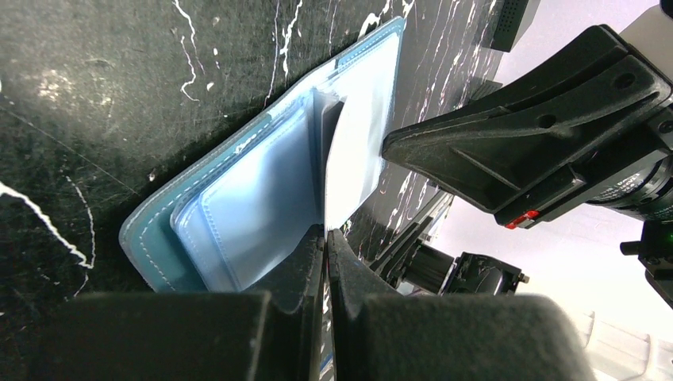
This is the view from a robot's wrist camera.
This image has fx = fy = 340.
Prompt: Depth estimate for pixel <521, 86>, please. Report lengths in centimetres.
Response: approx. 18.2 centimetres

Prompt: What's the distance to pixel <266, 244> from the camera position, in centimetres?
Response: approx. 14.2 centimetres

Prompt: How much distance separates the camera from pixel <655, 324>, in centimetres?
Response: approx. 59.1 centimetres

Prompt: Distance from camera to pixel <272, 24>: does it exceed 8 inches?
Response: no

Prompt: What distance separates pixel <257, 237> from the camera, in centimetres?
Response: approx. 13.5 centimetres

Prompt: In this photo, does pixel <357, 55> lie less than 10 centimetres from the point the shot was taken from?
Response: no

